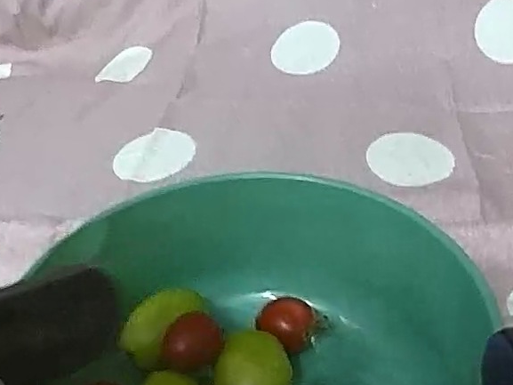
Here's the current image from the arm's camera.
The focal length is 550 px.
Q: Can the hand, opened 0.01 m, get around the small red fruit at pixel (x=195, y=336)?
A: no
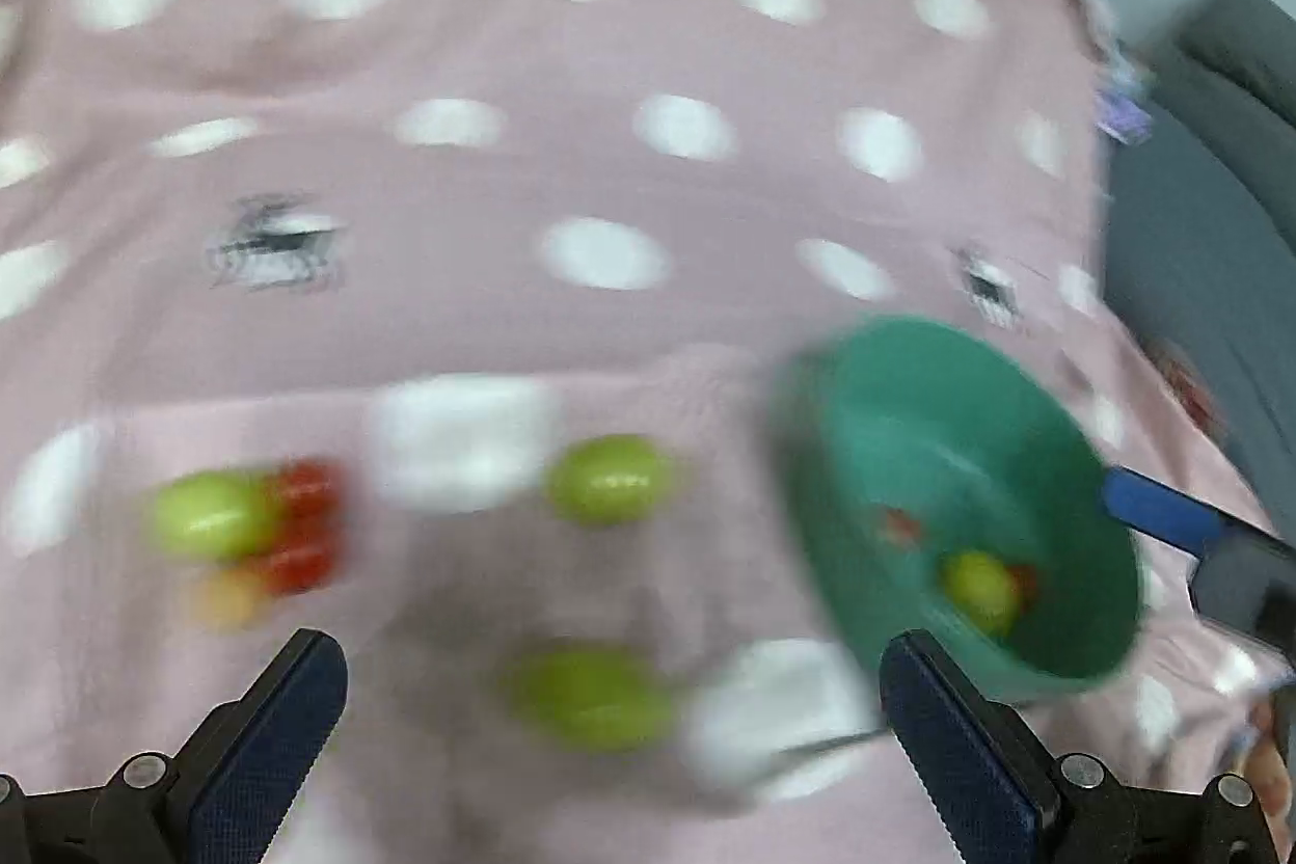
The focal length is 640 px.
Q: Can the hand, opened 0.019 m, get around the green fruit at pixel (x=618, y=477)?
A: no
